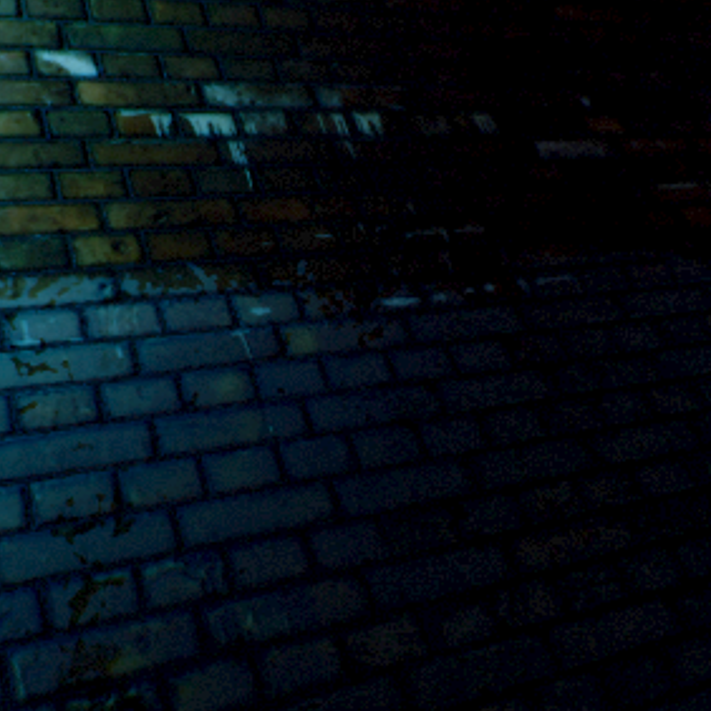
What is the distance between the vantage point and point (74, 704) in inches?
47.4

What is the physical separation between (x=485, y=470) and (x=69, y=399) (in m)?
0.85

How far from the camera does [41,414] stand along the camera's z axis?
146 cm

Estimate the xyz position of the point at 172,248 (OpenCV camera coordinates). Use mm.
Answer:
(-410, -233, 1768)

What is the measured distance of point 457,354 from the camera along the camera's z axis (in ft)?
6.11

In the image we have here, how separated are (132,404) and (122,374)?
70 millimetres

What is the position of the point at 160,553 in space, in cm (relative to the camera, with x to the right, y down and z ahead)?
(-35, 35, 138)

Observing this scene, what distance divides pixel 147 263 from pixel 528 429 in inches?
35.8

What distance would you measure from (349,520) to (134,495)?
406mm

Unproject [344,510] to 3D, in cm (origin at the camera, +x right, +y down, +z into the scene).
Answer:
(-3, 30, 155)

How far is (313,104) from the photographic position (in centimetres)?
216

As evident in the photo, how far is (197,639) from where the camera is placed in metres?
1.32

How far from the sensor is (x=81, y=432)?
1.46m

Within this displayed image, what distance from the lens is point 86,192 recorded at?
1.77 m

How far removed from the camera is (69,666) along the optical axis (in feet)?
4.04

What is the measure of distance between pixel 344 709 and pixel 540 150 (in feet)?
5.51

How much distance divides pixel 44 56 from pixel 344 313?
0.96 metres

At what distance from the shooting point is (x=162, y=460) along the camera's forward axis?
1.48 m
